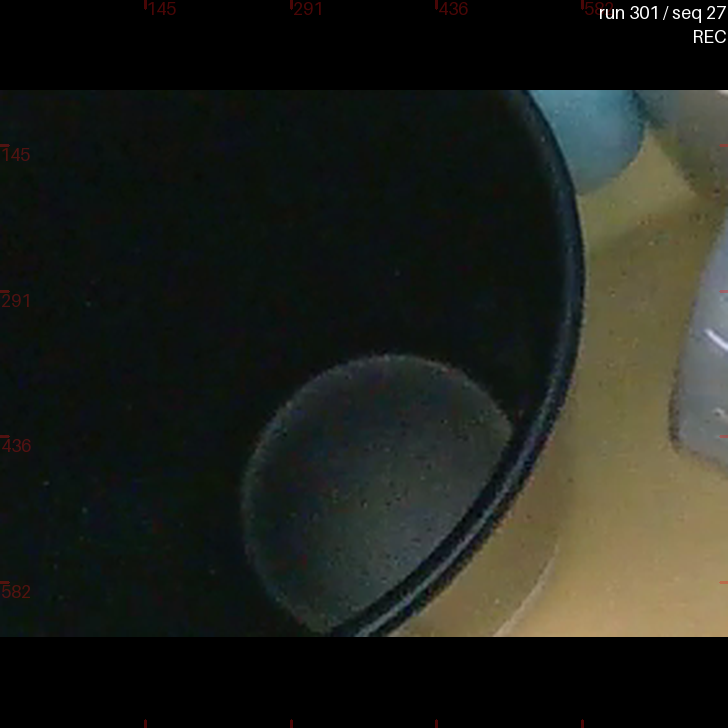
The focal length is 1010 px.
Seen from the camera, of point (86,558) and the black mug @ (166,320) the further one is the black mug @ (166,320).
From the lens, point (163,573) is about 163 mm away.
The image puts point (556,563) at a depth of 190 mm.
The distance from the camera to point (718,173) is 116 mm.
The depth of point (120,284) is 160 mm.
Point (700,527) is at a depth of 182 mm.
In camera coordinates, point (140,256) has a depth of 159 mm.
